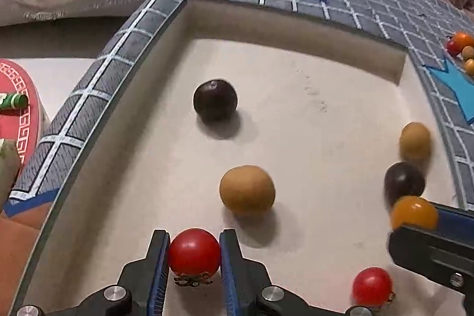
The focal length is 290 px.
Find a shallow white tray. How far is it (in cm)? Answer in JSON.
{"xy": [285, 40], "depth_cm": 22.6}
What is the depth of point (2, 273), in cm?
12.4
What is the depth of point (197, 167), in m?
0.162
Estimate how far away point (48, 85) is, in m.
1.043
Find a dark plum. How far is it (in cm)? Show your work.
Pixel: (215, 99)
Edges: (193, 108), (237, 96)
Size in the image = sqrt((237 - 193)^2 + (108 - 96)^2) = 46 px
True size ≈ 2.8 cm
Depth = focal length * true size / size in the image = 290 * 2.8 / 46 = 17.7 cm
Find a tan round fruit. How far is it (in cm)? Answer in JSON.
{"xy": [247, 190], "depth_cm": 12.8}
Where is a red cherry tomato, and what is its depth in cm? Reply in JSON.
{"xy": [194, 251], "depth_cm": 10.7}
